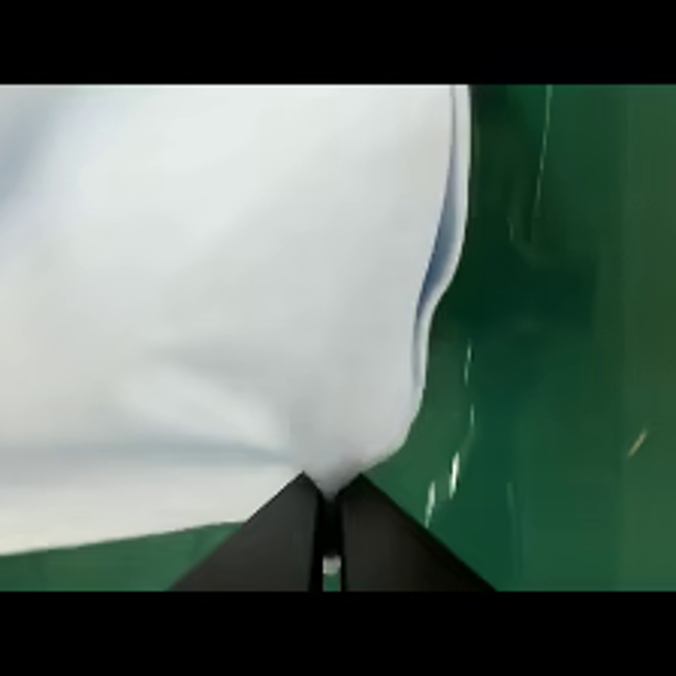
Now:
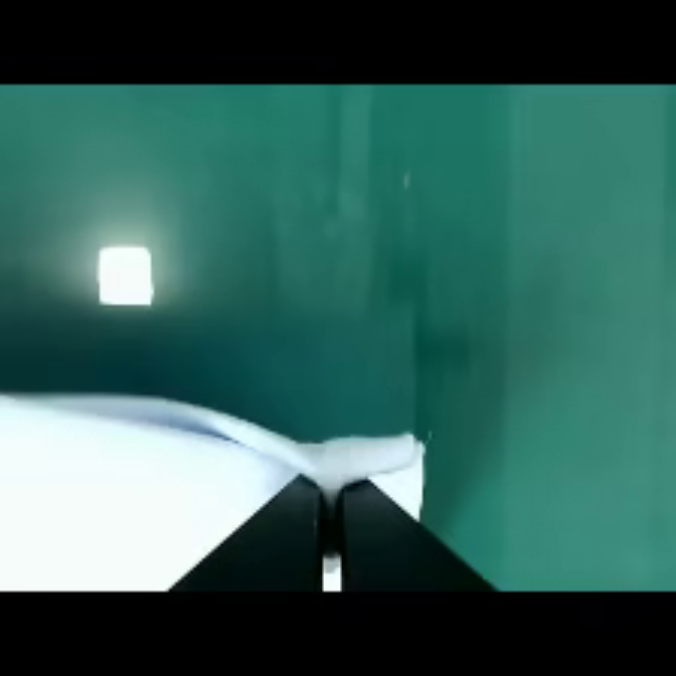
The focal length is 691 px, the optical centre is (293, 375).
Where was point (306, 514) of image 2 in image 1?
on the gripper
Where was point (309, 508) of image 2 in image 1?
on the gripper
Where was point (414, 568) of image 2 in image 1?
on the gripper
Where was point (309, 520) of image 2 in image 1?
on the gripper
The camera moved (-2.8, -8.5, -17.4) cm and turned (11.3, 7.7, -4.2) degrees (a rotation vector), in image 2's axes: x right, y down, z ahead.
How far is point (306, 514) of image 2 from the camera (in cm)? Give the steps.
Match in image 1: it moves with the camera, so can't triangulate
Estimated depth ≈ 13.7 cm
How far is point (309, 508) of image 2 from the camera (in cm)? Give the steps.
Match in image 1: it moves with the camera, so can't triangulate
Estimated depth ≈ 14.0 cm
